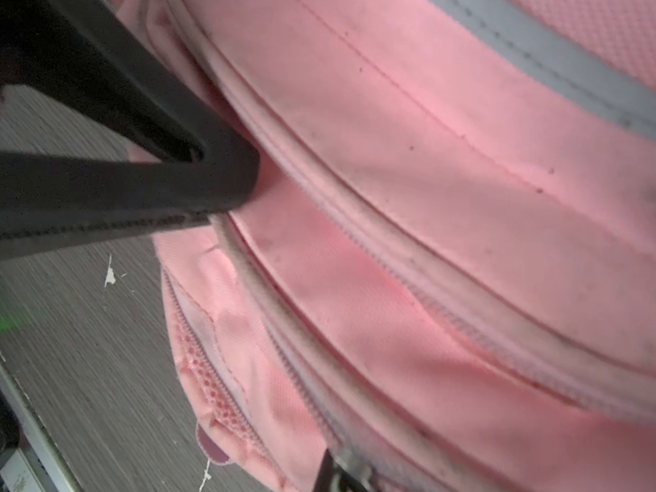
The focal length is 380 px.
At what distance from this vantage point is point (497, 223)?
0.069 m

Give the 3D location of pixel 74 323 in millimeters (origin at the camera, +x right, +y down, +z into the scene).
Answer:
(-174, 50, 280)

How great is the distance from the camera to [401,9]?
0.083 metres

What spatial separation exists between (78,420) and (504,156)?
30.6 centimetres

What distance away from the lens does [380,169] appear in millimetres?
78

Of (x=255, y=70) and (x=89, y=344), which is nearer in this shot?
(x=255, y=70)

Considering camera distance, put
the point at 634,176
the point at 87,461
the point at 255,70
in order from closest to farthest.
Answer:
the point at 634,176, the point at 255,70, the point at 87,461

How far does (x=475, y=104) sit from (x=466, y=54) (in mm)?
10

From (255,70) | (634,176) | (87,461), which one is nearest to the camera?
(634,176)

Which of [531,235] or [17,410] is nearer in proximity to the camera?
[531,235]

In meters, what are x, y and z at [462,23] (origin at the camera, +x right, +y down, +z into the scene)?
(0.028, -0.043, 0.077)

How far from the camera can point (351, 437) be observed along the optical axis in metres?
0.078

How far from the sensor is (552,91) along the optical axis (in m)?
0.069

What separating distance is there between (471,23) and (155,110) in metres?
0.069

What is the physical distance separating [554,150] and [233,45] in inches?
3.10

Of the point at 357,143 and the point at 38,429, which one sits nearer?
the point at 357,143

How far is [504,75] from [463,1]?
18 mm

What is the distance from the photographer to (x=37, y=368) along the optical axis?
28.6 centimetres

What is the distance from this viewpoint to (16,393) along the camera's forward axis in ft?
0.937

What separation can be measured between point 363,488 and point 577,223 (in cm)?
6.2

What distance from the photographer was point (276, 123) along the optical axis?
8.9 cm

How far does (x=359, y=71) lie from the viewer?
87 millimetres

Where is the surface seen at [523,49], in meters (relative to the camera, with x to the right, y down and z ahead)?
(0.038, -0.036, 0.071)
